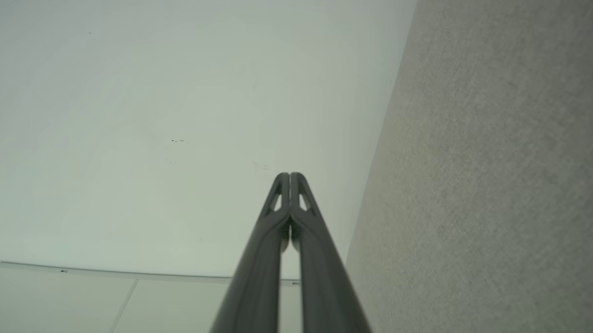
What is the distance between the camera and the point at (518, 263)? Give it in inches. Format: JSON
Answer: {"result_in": 5.7}
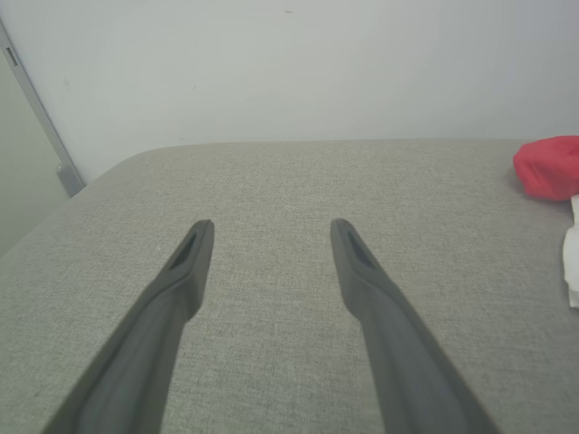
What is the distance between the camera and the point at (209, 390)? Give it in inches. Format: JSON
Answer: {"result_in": 6.6}
